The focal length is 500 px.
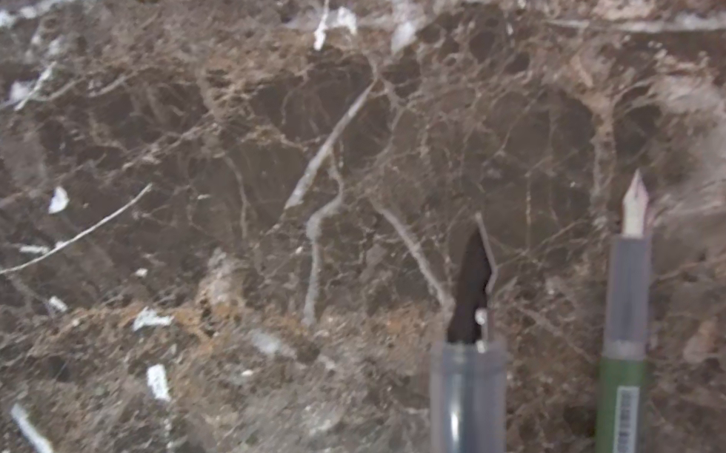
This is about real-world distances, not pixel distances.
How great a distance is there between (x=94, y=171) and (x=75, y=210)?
0.014 m

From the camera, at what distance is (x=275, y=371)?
16.1 cm

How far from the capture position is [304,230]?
0.536ft

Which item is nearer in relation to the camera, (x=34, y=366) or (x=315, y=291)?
(x=315, y=291)

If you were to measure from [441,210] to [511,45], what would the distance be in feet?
0.160

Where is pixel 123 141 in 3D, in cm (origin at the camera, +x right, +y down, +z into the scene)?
(-7.6, -2.4, 19.0)

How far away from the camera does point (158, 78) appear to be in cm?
18.8

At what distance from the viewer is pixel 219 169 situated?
0.579 ft

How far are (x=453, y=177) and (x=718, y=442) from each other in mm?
102

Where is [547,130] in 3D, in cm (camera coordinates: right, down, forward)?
(5.3, -2.6, 14.1)

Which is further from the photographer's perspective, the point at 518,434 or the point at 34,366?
the point at 34,366

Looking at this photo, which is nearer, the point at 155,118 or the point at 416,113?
the point at 416,113

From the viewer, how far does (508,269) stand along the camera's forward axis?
14.0 centimetres

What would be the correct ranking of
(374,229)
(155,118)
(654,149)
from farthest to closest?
(155,118) → (374,229) → (654,149)

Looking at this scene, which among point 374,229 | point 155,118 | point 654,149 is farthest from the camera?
point 155,118

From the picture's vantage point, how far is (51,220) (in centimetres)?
19.7

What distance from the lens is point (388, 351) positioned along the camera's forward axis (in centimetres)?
14.9

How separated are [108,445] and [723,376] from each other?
0.194m

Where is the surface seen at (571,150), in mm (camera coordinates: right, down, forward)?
(60, -20, 138)

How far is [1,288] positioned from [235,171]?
0.096 metres

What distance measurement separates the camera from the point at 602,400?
0.118 m

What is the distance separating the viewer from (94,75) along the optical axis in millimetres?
198

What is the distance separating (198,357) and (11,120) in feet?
0.343
